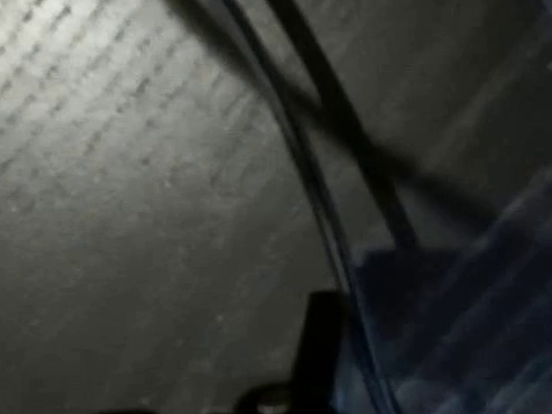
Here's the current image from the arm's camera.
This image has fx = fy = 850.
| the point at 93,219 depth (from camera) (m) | 0.172 |
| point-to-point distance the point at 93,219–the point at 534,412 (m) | 0.095 |
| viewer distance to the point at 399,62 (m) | 0.151 |
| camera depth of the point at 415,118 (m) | 0.153 |
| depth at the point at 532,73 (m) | 0.146 |
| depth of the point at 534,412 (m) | 0.166 |
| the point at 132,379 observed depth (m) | 0.181 |
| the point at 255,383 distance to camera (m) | 0.176 |
